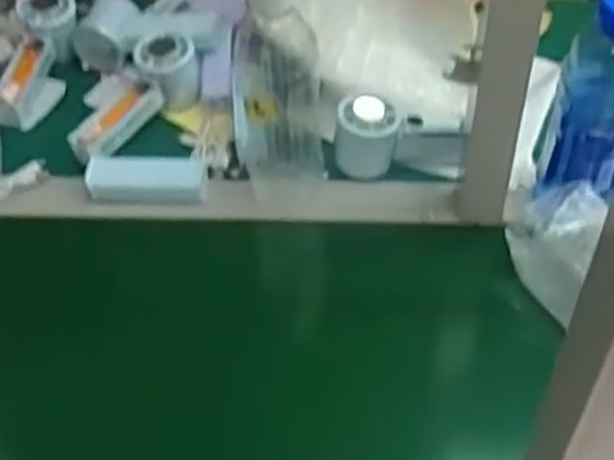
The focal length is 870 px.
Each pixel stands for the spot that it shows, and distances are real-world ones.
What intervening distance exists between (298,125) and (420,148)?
0.375ft

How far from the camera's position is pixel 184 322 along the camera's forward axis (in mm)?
1010

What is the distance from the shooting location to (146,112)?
834 millimetres

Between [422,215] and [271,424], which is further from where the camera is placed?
[271,424]

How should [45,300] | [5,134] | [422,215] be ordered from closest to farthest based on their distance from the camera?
[422,215] < [5,134] < [45,300]

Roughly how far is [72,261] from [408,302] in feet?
1.224

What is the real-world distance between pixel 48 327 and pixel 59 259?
0.244 ft

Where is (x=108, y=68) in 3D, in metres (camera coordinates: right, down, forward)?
(-0.202, -0.165, 0.893)

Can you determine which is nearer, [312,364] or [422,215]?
[422,215]

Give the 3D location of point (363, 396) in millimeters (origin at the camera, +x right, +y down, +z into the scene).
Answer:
(64, 189, 984)

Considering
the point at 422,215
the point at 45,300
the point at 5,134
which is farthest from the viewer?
the point at 45,300

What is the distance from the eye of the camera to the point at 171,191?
2.570ft

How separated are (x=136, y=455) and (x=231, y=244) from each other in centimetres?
25.9

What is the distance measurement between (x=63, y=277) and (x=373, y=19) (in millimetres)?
444

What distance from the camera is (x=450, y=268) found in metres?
0.919

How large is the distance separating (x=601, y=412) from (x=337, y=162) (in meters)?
0.493

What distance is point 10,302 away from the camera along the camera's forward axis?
0.940 m

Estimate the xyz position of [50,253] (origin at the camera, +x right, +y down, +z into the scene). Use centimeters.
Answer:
(-27.9, 2.6, 95.9)

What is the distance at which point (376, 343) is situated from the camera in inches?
38.56

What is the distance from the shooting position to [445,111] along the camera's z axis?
790 millimetres

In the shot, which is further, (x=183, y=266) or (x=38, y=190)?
(x=183, y=266)

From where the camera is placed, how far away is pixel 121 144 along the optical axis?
816mm

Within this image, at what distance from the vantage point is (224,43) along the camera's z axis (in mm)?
883
